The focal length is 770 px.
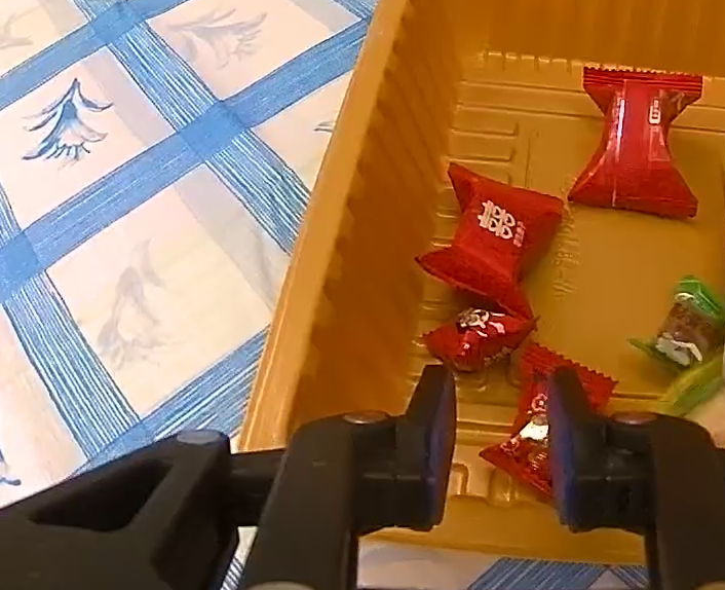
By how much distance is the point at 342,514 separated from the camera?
0.083 metres

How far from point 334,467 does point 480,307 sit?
0.621 ft

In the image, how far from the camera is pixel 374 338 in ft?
0.809

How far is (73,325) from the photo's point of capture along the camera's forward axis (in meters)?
0.298

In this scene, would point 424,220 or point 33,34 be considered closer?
point 424,220

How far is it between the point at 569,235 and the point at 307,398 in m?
0.138

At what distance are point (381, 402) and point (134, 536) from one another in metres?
0.176

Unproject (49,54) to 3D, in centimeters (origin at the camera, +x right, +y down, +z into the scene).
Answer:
(-18.1, -12.7, 39.2)

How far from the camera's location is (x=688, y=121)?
12.47 inches

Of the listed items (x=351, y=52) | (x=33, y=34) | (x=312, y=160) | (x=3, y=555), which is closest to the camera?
(x=3, y=555)

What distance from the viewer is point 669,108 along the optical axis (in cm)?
28.1

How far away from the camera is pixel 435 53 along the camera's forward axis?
1.029 ft

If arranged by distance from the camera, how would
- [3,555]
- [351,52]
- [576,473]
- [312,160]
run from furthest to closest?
1. [351,52]
2. [312,160]
3. [576,473]
4. [3,555]

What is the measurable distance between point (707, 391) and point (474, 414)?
8.0cm

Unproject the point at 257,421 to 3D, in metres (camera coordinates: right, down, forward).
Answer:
(-0.028, 0.033, 0.199)

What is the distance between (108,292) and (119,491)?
0.229 meters

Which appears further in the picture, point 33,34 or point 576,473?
point 33,34

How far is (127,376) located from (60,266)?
0.217ft

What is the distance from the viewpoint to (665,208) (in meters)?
0.283

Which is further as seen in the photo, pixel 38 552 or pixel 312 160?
pixel 312 160

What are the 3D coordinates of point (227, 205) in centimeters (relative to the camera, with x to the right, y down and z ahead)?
(-5.8, -3.7, 32.2)

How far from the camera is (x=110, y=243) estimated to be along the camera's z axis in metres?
0.318

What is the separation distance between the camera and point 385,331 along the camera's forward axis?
0.255 metres
